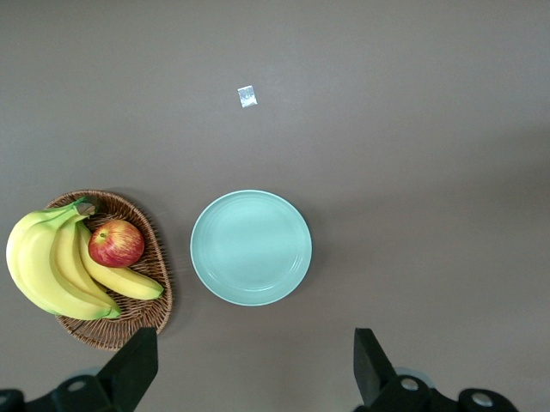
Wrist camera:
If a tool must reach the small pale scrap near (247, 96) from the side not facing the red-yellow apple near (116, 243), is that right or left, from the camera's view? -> right
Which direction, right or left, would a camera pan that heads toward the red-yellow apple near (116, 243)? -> left
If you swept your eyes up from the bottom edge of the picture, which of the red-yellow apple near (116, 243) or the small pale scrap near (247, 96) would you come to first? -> the red-yellow apple
